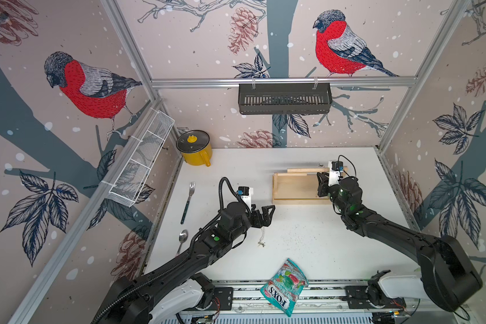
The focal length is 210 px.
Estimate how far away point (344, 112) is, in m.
1.096
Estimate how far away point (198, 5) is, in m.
0.755
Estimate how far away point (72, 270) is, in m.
0.597
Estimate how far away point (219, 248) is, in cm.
57.5
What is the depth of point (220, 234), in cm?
63.1
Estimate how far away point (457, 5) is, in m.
0.724
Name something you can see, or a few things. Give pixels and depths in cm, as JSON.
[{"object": "black hanging metal basket", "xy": [266, 98], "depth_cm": 107.7}, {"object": "teal handled fork", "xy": [192, 186], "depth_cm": 105.5}, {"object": "green Foxs candy bag", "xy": [283, 291], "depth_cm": 72.7}, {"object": "aluminium base rail", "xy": [247, 296], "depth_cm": 76.6}, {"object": "white wire mesh shelf", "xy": [127, 187], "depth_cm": 80.1}, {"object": "yellow pot with lid", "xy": [195, 147], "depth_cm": 108.1}]
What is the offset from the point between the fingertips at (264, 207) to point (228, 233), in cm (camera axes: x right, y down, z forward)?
-9.9, 3.6, -20.1
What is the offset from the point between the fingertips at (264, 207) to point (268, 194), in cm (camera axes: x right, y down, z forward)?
1.5, -2.0, 22.6
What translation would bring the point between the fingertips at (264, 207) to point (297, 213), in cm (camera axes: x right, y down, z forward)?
15.1, 6.1, 16.8
